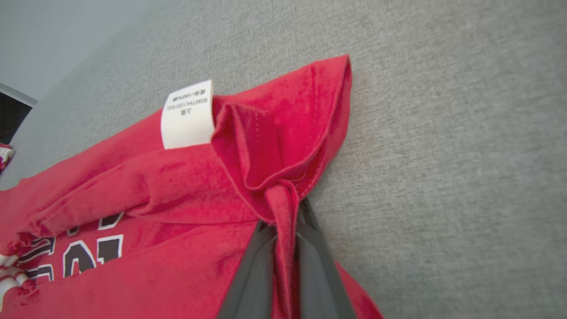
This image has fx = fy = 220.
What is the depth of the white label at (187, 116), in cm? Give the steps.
Actual size ≈ 2.9 cm
Opposite edges: (186, 87), (188, 146)
Apparent size = sqrt((188 - 186)^2 + (146 - 87)^2) = 59 px
Distance = focal length * actual size / apparent size = 220 * 2.9 / 59 = 10.8 cm
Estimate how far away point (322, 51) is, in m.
0.113
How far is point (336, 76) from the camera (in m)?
0.093
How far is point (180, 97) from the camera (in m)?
0.104
